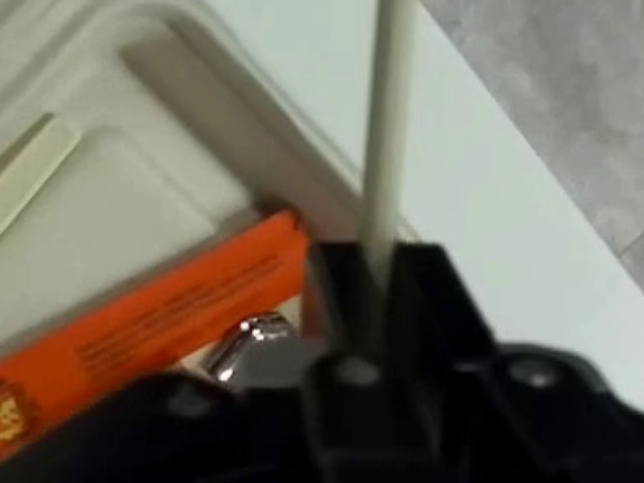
What distance separates the orange packet near (x=0, y=415) from pixel (x=129, y=36)?
a. 10.5 centimetres
b. 7.2 centimetres
Answer: a
whether pixel (x=272, y=87) is farther from the viewer than pixel (x=610, y=296)
a. Yes
b. No
Answer: b
Which of pixel (x=558, y=407) and pixel (x=186, y=324) is at the greater distance from the camera?
a. pixel (x=186, y=324)
b. pixel (x=558, y=407)
Answer: a
Checking: how far is the orange packet near (x=0, y=415) from my camera right now?
a. 30.5 centimetres
b. 15.8 centimetres
Answer: a
Please report the distance between the lens and pixel (x=7, y=173).
a. 29.1 centimetres
b. 60.1 centimetres
Answer: a
